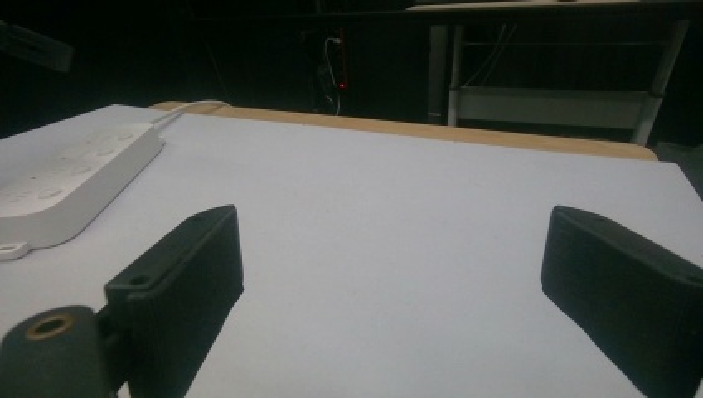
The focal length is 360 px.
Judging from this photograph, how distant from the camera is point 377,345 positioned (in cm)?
18.2

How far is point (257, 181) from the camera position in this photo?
0.35 metres

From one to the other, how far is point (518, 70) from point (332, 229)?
2016 mm

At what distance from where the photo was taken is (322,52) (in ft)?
6.43

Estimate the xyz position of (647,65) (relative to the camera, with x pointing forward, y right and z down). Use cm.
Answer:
(164.1, 136.0, -61.1)

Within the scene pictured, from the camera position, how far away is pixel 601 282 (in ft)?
0.25

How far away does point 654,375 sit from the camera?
0.07 metres

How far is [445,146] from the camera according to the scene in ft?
1.30

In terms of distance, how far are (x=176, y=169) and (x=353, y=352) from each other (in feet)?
0.98

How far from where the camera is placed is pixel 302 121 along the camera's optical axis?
1.802ft

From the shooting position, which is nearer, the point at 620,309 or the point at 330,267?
the point at 620,309

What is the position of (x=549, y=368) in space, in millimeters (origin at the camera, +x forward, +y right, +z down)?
(165, 91, 78)

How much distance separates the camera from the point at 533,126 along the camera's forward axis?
172.5cm

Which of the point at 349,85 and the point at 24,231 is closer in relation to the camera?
the point at 24,231

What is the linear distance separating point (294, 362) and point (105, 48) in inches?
50.19

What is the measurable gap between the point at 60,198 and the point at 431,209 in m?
0.29

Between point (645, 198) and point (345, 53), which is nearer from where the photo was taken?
point (645, 198)

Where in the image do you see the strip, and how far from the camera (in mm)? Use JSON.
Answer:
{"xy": [75, 178], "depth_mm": 308}
